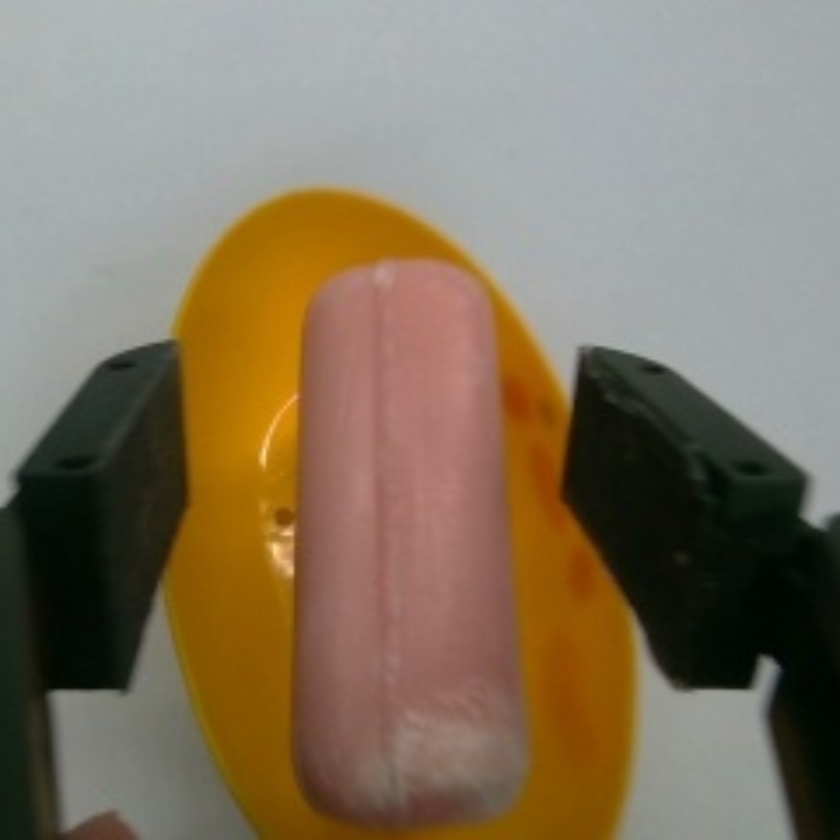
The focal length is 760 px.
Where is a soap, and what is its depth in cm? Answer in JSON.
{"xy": [407, 698], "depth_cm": 9.0}
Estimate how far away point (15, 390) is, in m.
0.190
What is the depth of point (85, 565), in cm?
7.7
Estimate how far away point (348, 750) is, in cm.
8.9
